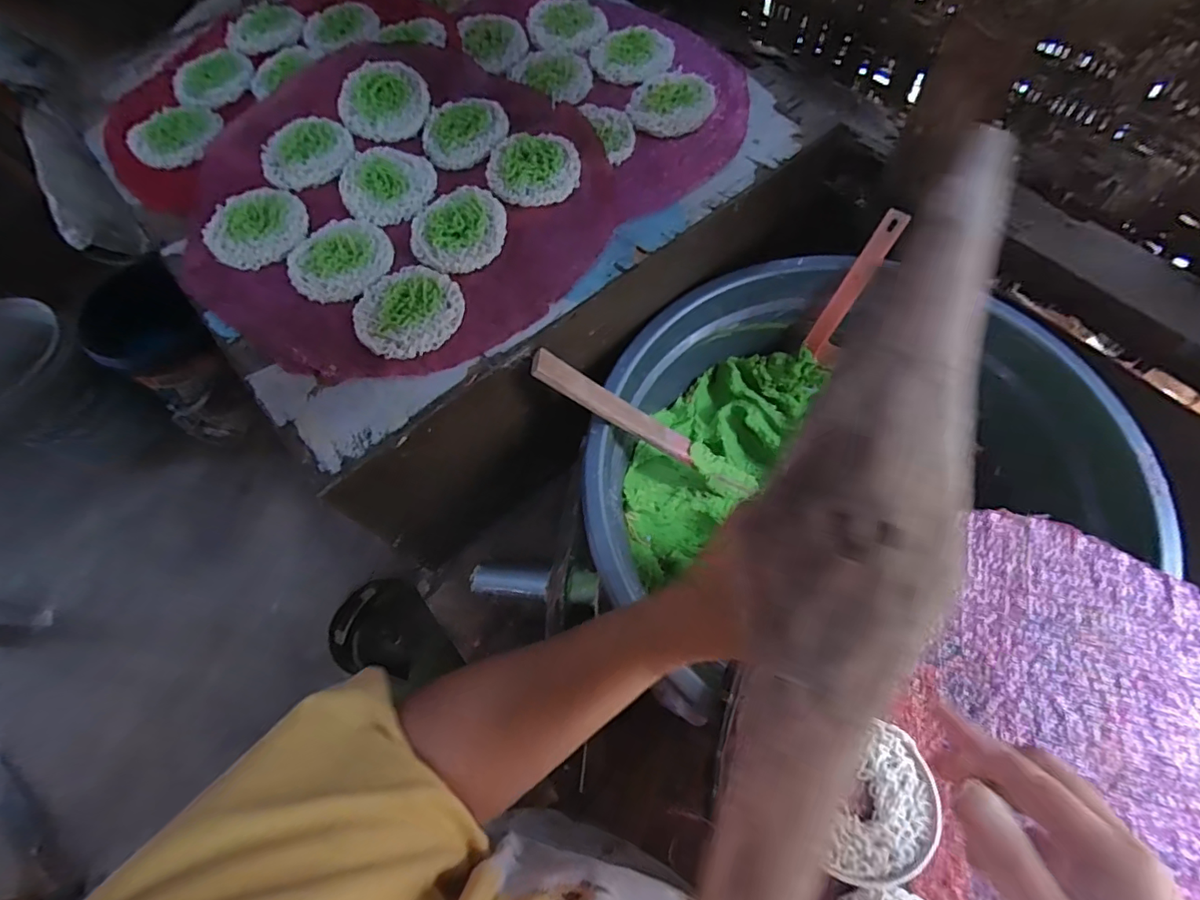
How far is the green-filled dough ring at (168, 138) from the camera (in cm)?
50.6
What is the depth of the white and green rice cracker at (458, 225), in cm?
43.8
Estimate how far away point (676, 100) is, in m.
0.488
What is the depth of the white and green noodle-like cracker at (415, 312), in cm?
40.8
